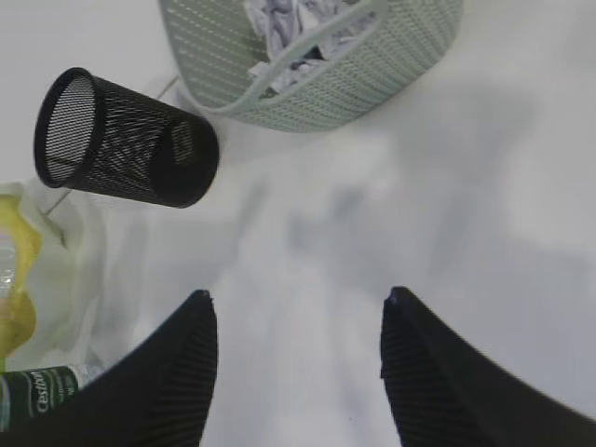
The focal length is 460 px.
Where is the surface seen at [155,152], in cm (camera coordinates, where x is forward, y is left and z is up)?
(31.8, 10.0, 3.7)

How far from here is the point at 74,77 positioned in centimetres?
31.9

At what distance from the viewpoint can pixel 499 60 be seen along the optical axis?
24.3cm

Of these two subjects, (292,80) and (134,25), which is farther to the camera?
(134,25)

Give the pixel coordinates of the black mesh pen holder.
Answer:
[122,139]

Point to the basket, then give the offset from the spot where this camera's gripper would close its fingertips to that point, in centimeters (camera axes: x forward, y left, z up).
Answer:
(373, 65), offset (10.4, -3.7, 9.4)

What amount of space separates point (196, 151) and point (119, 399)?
0.289 metres

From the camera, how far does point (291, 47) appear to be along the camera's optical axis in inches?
7.55

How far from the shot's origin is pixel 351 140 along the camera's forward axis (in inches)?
11.44

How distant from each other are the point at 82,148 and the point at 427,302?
0.276 m

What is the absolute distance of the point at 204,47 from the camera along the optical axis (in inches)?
11.21

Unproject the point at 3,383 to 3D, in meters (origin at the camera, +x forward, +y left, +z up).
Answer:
(0.343, 0.221, -0.132)

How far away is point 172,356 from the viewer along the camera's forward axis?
8.4 centimetres

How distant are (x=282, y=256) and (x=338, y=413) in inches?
4.04

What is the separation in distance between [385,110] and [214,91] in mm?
102

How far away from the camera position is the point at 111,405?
0.069 m

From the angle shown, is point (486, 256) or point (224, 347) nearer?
point (486, 256)

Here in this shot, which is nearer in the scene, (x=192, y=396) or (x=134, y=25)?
(x=192, y=396)

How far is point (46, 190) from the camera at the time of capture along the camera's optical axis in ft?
1.741
